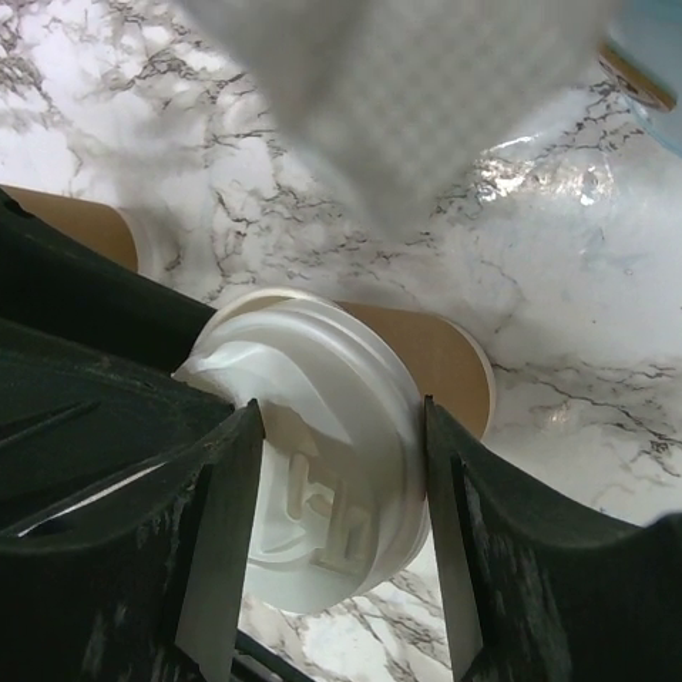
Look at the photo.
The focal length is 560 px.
Tell the distance of the fingers tips to the lid at (342, 520).
a. 3 cm b. 1 cm
Answer:
a.
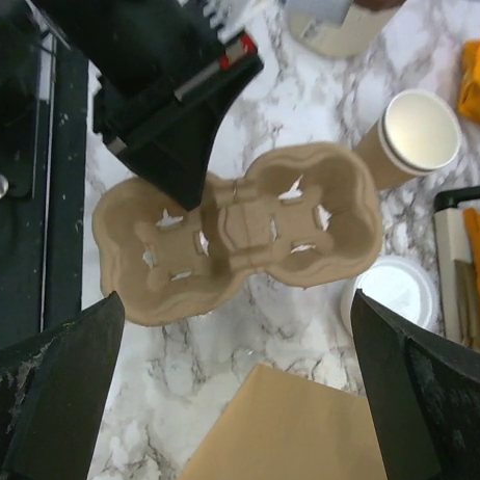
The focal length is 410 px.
Tell the distance of the fingers tips to the white lid at (396, 281).
a. 149 cm b. 316 cm c. 33 cm d. 70 cm
Answer:
c.
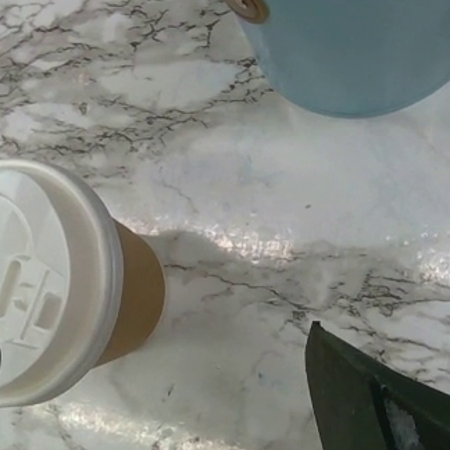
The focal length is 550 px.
Tell the distance of the fingers tips to the lid at (11, 250).
a. 4 cm b. 6 cm c. 1 cm d. 2 cm
Answer:
b.
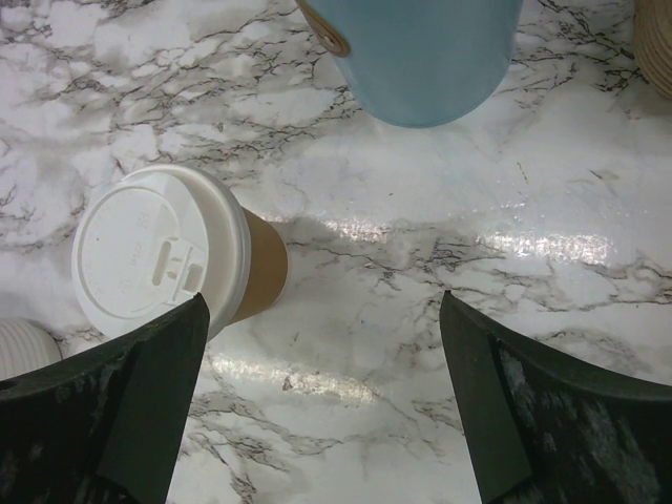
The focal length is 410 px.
Tell the distance of the fingers tips to the blue cup.
a. 8 cm b. 12 cm
Answer:
b.
